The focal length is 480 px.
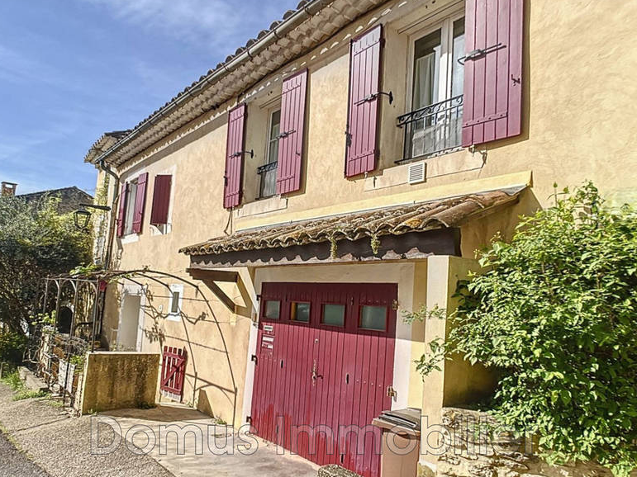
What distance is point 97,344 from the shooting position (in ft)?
36.3

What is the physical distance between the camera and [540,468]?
10.7 feet

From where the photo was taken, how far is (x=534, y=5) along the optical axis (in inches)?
187

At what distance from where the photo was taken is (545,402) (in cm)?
317

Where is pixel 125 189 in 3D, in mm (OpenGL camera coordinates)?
(-5055, 1272, -12550)

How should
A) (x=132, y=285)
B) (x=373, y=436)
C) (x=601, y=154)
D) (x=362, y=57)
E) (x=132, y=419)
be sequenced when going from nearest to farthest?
(x=601, y=154)
(x=373, y=436)
(x=362, y=57)
(x=132, y=419)
(x=132, y=285)

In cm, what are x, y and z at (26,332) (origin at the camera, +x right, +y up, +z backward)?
(-882, -284, -1418)

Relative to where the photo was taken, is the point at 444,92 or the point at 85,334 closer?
the point at 444,92

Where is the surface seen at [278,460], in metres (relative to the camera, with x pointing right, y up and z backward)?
(-0.53, -2.88, -6.00)

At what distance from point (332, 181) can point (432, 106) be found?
161 centimetres

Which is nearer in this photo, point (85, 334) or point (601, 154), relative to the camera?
point (601, 154)

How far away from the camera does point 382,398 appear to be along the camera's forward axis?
5165 millimetres

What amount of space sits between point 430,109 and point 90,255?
1238cm

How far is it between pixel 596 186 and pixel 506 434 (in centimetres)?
215

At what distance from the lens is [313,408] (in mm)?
6019

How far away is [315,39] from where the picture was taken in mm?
7069

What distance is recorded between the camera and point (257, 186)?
836 cm

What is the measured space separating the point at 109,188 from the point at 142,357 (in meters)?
7.31

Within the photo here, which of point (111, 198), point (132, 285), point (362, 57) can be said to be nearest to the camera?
point (362, 57)

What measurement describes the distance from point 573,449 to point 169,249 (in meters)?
8.61

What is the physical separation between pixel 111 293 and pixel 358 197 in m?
8.60

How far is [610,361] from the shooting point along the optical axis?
3167 mm

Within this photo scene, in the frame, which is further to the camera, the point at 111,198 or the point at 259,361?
the point at 111,198
